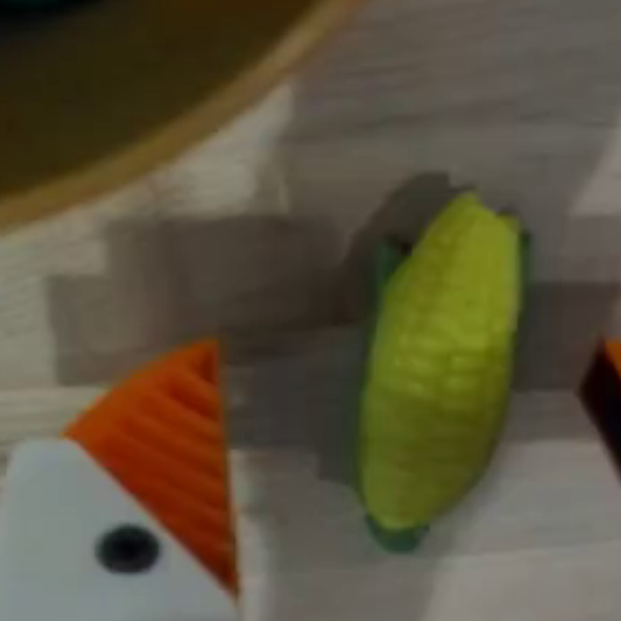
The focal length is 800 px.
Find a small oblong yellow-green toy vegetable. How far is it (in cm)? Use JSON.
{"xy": [439, 366], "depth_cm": 16.9}
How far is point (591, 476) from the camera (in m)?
0.220
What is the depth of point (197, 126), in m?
0.081
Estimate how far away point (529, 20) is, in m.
0.164
